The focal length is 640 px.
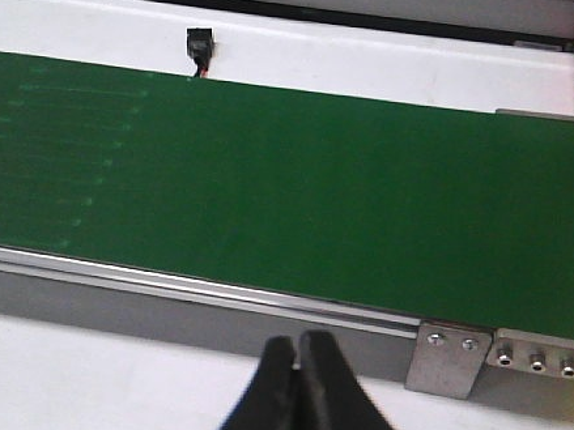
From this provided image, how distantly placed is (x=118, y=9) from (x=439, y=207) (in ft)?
1.241

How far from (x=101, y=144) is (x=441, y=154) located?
0.636ft

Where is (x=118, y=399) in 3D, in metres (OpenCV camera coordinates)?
(-0.090, 0.098, 0.347)

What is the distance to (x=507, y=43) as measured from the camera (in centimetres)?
53.9

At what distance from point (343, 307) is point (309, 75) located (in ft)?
0.867

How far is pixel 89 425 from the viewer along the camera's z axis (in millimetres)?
338

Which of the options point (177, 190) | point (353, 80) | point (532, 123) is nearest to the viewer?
point (177, 190)

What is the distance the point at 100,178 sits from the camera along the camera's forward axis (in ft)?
1.162

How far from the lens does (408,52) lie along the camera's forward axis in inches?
20.95

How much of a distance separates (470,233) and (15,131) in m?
0.263

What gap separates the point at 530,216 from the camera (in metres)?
0.334

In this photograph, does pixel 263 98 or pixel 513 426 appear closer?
pixel 513 426

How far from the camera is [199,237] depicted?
32.8 centimetres

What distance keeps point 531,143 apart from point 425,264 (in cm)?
11.0

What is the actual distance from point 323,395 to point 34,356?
0.313 m

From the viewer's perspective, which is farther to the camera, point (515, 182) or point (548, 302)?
point (515, 182)

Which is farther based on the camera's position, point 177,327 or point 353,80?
point 353,80

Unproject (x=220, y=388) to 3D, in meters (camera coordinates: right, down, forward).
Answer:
(-0.036, 0.094, 0.351)

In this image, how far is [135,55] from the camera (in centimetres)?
53.6

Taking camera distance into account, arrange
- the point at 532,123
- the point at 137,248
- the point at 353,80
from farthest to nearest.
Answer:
the point at 353,80 → the point at 532,123 → the point at 137,248

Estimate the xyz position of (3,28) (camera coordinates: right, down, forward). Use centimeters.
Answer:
(-24.5, -16.1, 56.3)

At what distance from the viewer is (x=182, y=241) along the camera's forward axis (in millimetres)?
326

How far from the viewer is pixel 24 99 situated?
1.301 feet
